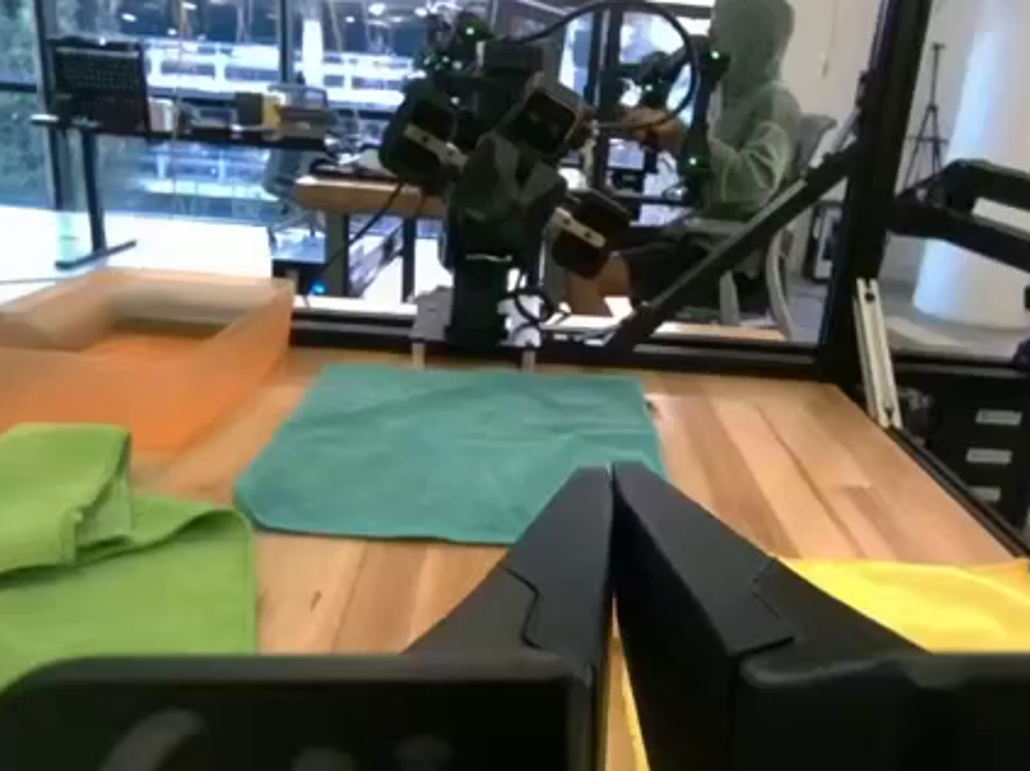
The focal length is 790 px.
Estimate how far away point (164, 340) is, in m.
0.753
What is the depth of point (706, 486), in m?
0.548
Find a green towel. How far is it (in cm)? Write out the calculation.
Location: (418, 452)
Edges: (269, 446), (659, 464)
Span in pixels = √((659 - 269)² + (464 - 446)²) = 390 px
Physical span ≈ 27.7 cm
Distance from the camera = focal length × physical span / span in pixels = 790 × 27.7 / 390 = 56.1 cm
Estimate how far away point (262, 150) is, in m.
3.483
